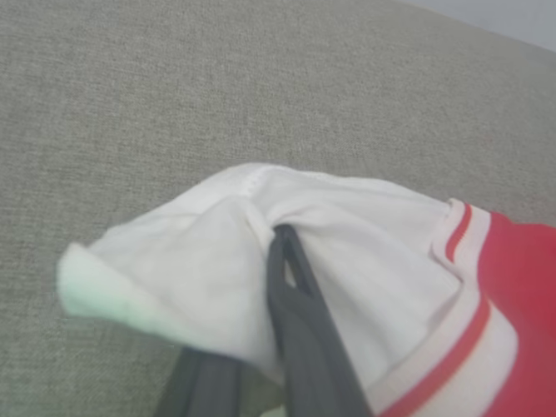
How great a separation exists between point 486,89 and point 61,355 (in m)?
0.298

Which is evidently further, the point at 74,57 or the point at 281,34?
the point at 281,34

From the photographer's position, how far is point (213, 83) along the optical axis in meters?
0.204

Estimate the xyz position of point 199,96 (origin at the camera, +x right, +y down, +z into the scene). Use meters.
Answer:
(-0.037, -0.054, 0.195)

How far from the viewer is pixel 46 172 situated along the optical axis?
0.150 m

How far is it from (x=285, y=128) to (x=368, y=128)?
0.049 m

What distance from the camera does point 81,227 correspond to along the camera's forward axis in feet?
0.467

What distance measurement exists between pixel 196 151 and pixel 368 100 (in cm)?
11.2

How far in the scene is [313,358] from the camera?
0.067 metres

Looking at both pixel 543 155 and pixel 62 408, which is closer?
pixel 62 408

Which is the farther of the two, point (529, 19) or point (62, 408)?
point (529, 19)

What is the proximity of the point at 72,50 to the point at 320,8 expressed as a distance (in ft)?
0.571

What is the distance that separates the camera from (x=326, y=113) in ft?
0.704

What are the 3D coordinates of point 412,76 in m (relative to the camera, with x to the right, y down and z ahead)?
(0.089, -0.088, 0.268)

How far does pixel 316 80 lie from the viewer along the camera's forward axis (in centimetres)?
23.1

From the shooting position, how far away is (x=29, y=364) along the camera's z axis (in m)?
0.116

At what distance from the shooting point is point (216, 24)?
0.786 feet

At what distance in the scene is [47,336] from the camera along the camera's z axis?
0.121 metres

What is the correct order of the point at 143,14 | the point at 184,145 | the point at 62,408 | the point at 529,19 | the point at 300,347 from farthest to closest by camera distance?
the point at 529,19
the point at 143,14
the point at 184,145
the point at 62,408
the point at 300,347

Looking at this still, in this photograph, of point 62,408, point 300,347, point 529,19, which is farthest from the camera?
point 529,19

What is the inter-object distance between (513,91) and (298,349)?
0.307m

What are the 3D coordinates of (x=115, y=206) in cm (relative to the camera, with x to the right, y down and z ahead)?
(-6.0, -0.1, 15.0)

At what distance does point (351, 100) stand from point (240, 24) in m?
0.084
